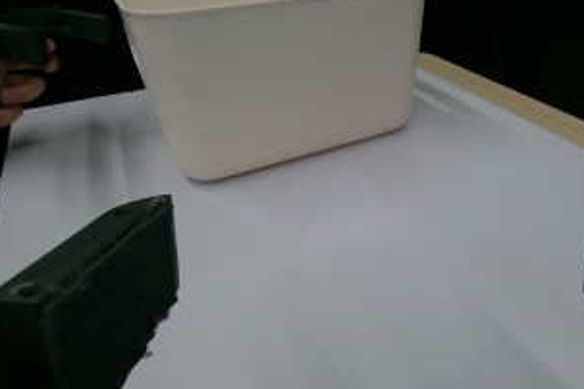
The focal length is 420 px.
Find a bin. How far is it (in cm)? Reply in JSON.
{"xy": [278, 62], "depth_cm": 33.1}
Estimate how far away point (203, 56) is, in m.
0.300
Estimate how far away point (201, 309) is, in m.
0.255
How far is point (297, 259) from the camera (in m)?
0.289
